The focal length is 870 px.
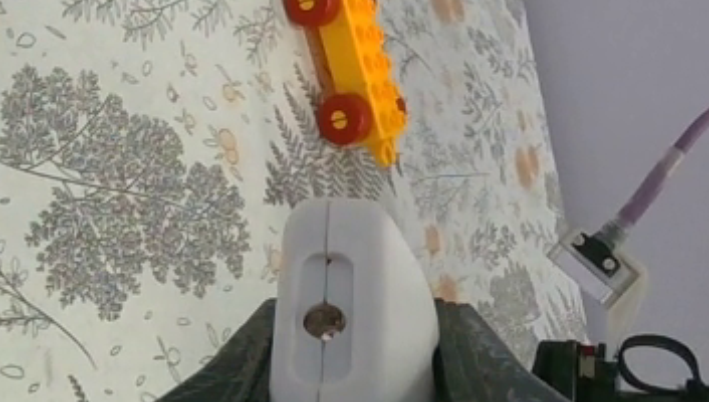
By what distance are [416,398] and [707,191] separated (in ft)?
2.597

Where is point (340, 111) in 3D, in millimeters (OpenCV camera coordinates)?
(-7, -47, 457)

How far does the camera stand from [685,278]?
82.7cm

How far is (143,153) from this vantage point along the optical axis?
337 millimetres

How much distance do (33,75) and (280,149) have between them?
14.8 cm

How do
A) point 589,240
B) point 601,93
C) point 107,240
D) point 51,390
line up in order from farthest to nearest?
point 601,93 → point 589,240 → point 107,240 → point 51,390

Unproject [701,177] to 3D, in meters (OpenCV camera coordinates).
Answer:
(0.338, -0.022, 0.825)

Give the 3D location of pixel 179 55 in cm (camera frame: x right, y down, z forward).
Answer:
(-7.4, -6.2, 37.1)

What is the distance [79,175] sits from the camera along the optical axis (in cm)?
30.6

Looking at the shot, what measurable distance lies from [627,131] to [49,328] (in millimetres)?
701

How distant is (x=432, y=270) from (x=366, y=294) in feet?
1.467

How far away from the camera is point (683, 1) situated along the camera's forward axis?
0.841m

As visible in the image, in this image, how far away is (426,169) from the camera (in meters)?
0.577

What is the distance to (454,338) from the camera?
0.401 feet

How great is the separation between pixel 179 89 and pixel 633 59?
0.619 metres

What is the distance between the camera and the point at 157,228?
33.6cm

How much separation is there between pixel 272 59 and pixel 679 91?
0.545 metres

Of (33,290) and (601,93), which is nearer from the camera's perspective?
(33,290)

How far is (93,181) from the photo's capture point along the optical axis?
12.27 inches

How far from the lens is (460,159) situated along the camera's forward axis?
25.05 inches

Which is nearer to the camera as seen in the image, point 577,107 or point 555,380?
point 555,380

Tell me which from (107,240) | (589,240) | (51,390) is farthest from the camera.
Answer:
(589,240)

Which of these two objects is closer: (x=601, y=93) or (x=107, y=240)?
(x=107, y=240)
